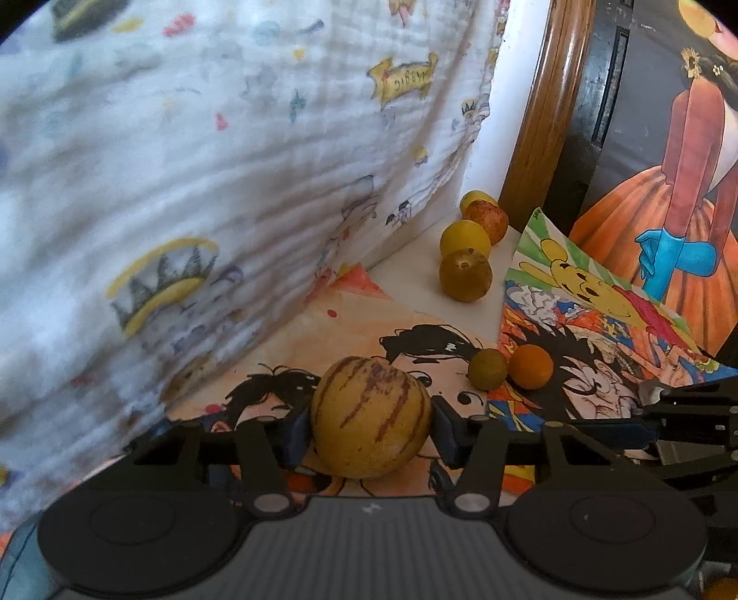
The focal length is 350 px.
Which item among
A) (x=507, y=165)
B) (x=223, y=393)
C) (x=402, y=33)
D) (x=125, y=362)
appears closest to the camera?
(x=125, y=362)

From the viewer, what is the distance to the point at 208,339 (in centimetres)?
10.8

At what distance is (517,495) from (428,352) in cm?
11.6

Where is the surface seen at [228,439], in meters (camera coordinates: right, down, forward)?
(-0.043, 0.035, 0.091)

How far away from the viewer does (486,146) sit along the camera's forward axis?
487 mm

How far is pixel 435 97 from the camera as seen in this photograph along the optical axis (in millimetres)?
177

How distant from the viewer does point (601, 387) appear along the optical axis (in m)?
0.240

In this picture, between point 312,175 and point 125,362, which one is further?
point 312,175

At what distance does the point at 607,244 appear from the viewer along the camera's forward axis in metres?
0.639

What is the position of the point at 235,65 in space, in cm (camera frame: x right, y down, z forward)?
(-3.5, -6.5, 6.4)

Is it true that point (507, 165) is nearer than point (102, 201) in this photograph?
No

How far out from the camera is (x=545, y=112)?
0.413 m

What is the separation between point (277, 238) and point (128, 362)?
6.7 centimetres

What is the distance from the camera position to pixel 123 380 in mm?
74

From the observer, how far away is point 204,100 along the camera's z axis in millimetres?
63

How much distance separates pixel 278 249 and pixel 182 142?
6.0 centimetres

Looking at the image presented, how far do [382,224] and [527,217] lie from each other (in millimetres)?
389

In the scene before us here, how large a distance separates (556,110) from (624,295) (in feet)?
1.029

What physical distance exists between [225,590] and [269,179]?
105mm

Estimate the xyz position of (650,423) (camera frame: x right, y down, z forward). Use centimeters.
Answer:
(14.4, 5.3, 12.8)

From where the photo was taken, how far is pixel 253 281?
0.382 feet

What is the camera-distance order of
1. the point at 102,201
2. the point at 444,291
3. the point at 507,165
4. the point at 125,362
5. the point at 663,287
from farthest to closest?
the point at 663,287, the point at 507,165, the point at 444,291, the point at 125,362, the point at 102,201

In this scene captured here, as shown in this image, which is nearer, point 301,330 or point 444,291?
point 301,330
